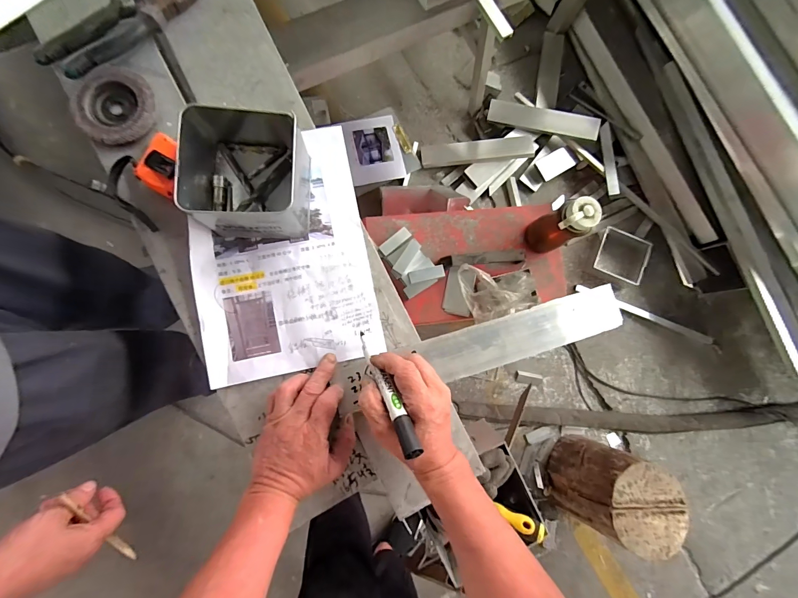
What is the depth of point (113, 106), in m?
0.425
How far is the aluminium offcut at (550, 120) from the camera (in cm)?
116.4
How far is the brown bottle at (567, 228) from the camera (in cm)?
73.2
